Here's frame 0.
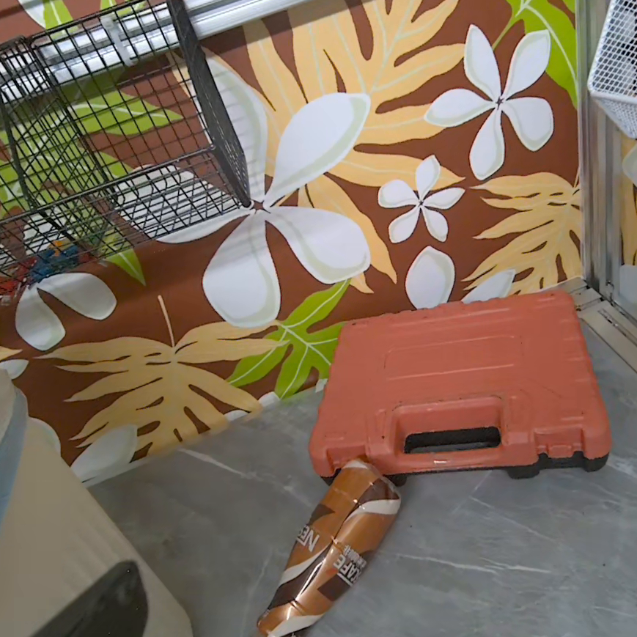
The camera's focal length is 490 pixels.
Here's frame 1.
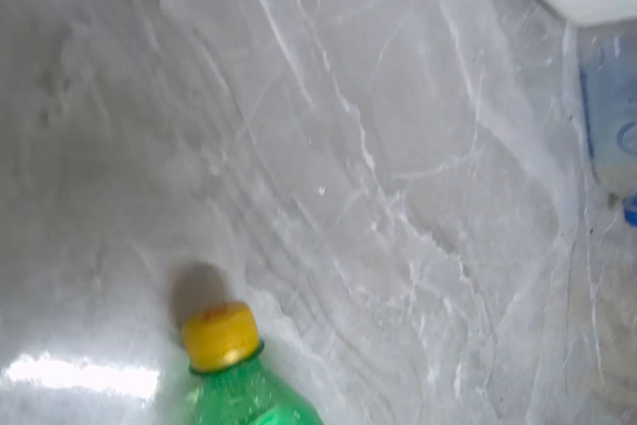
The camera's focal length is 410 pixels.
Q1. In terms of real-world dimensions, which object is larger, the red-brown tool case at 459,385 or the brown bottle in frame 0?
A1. red-brown tool case

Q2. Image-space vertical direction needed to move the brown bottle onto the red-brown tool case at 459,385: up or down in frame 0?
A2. up

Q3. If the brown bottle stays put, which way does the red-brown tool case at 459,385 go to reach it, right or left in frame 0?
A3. left

